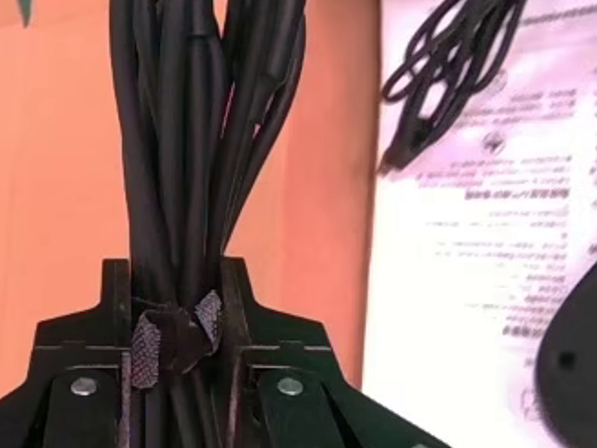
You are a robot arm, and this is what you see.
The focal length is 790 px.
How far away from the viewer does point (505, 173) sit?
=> Maybe 0.315 m.
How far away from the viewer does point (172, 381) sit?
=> Maybe 0.151 m.
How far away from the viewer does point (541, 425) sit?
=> Maybe 0.299 m.
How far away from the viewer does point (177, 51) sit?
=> Maybe 0.144 m.
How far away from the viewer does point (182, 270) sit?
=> Maybe 0.154 m.
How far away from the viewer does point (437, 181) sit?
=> Maybe 0.330 m.
